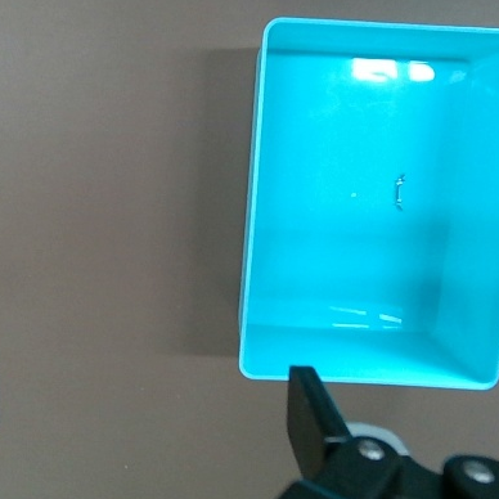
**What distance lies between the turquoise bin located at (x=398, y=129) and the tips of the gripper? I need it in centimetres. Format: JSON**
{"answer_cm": 44.6}

